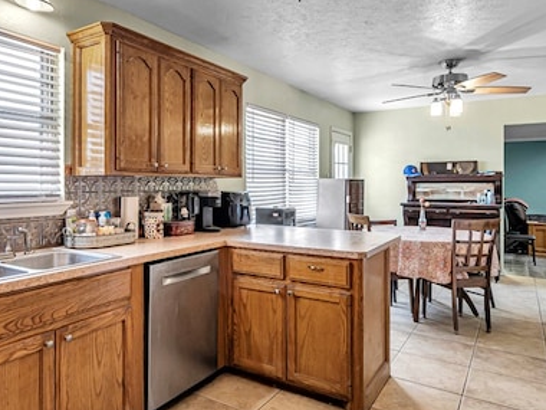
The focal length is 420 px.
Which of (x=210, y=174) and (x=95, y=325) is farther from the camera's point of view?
(x=210, y=174)

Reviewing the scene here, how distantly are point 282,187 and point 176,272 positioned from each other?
298cm

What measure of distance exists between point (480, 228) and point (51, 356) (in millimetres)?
3483

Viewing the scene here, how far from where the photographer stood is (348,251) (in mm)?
2451

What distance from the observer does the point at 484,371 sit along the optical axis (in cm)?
315

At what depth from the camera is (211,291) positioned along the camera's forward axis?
272cm

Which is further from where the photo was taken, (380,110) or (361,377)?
(380,110)

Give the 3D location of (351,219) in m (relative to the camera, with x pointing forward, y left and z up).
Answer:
(4.35, -0.77, -0.13)

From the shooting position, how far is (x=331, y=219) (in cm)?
566

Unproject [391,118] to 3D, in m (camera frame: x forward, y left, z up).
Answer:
(7.19, -1.95, 1.46)

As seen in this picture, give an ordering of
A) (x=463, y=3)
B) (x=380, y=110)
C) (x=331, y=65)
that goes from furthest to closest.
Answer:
(x=380, y=110), (x=331, y=65), (x=463, y=3)

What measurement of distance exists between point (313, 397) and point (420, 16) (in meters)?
2.77

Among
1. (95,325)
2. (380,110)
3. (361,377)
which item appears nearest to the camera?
(95,325)

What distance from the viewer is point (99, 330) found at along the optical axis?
79.3 inches

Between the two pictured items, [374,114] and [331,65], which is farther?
[374,114]

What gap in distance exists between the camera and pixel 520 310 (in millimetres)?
4633

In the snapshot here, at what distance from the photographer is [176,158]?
3006 millimetres

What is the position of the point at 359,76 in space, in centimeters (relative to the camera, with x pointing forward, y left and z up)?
(496, -100, 150)

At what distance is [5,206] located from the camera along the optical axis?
7.27ft

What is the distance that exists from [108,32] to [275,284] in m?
1.84

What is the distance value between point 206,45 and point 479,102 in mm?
4607

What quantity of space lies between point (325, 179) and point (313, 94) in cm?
119

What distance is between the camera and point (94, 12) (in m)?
2.73
